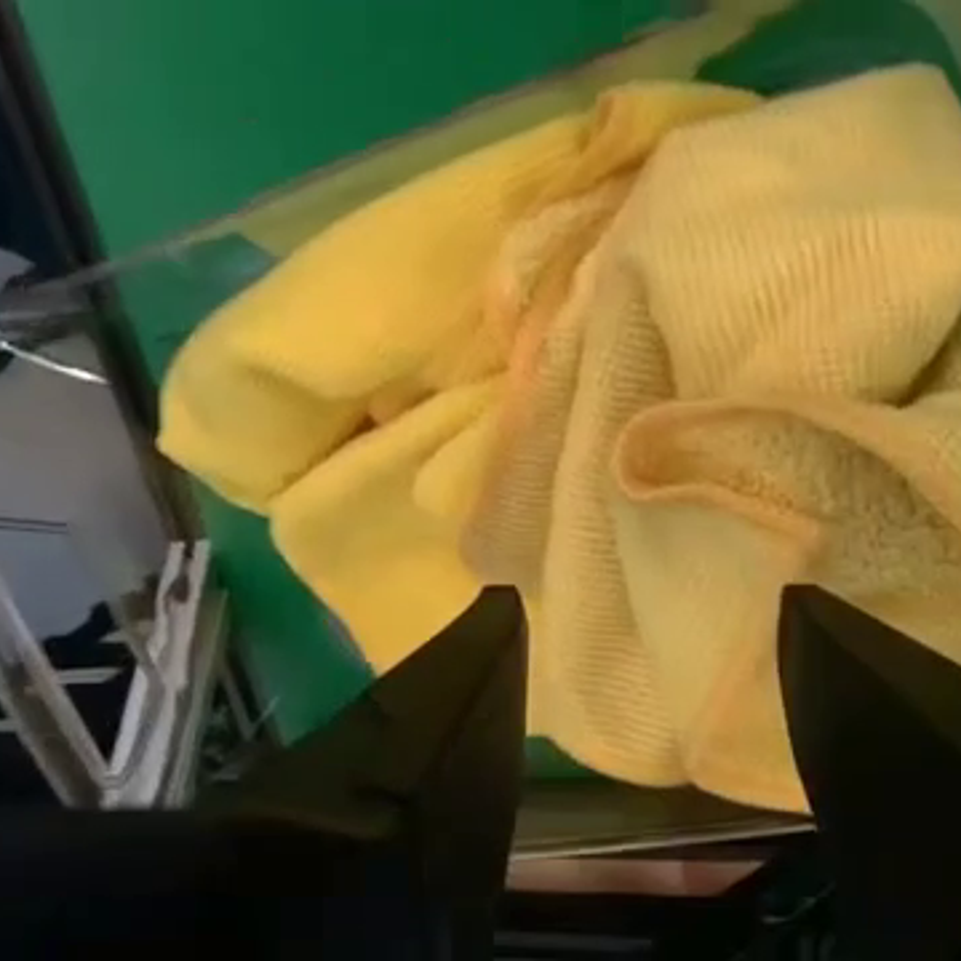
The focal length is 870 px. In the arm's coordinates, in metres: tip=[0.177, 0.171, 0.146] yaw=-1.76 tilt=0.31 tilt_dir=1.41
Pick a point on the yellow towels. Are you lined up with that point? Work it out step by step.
Yellow towels: pixel (796, 375)
Where the gripper would land: (708, 519)
Gap right in the picture: about 0.012 m
Gap up in the picture: about 0.024 m
Picture right, in the arm's axes = (cos(yaw), sin(yaw)) = (cos(-1.76), sin(-1.76)) = (-0.188, -0.982)
Picture up, in the arm's axes = (-sin(yaw), cos(yaw)) = (0.982, -0.188)
Move = gap right * picture right + gap up * picture up = 0.012 * (-0.188, -0.982) + 0.024 * (0.982, -0.188) = (0.021, -0.016) m
New position = tip + move = (0.177, 0.171) + (0.021, -0.016) = (0.198, 0.155) m
Distance to move = sqrt(0.021^2 + (-0.016)^2) = 0.026 m
Lined up (within 0.02 m)? 0.026 >= 0.02, so no
